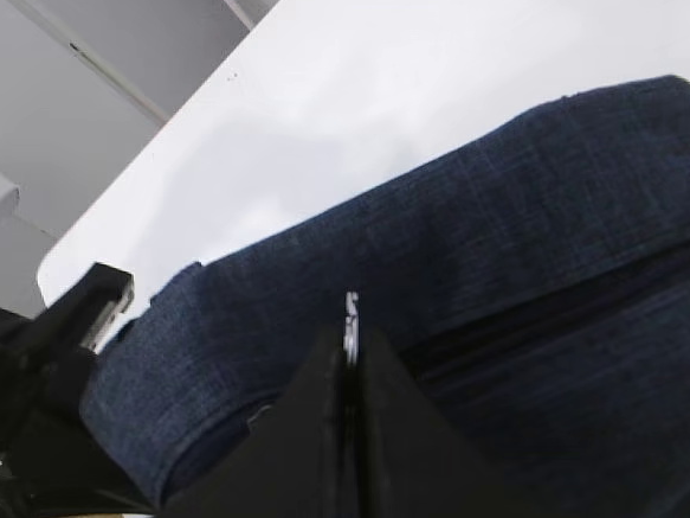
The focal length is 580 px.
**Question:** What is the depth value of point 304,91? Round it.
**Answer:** 0.61 m

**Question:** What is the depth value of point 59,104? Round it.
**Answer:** 1.28 m

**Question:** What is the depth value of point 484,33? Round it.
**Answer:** 0.50 m

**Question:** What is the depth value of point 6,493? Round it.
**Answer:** 0.22 m

